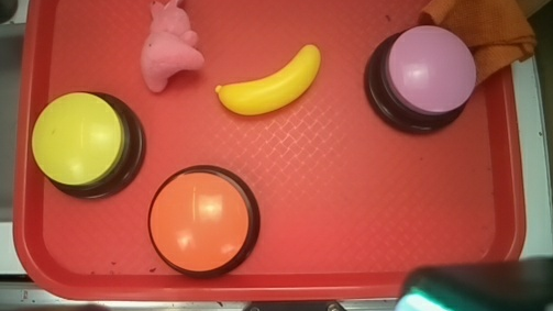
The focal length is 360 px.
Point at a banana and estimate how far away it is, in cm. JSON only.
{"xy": [272, 85], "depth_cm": 27.7}
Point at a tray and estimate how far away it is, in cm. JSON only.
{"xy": [369, 224], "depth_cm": 29.2}
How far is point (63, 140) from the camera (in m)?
0.259
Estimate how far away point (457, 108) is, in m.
0.271
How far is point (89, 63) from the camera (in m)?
0.302
